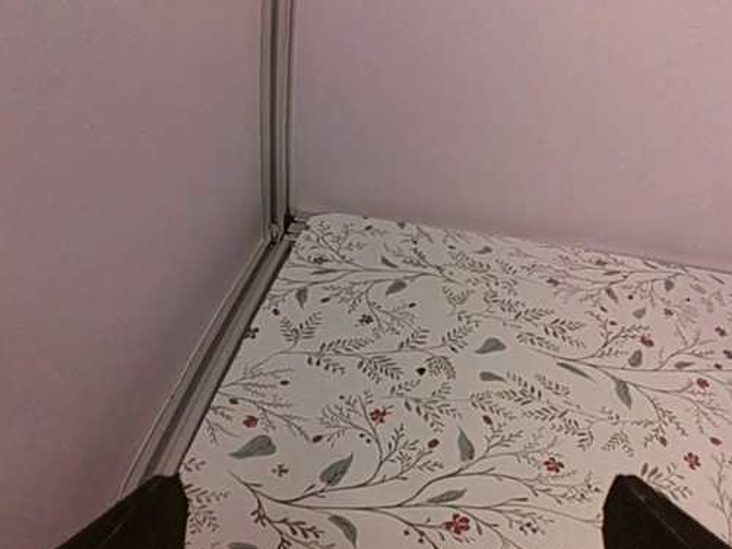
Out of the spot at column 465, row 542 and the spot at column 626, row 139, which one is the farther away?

the spot at column 626, row 139

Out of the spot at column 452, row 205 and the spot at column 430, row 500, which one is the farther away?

the spot at column 452, row 205

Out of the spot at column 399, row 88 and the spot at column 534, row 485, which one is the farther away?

the spot at column 399, row 88

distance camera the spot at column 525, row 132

approximately 549 mm

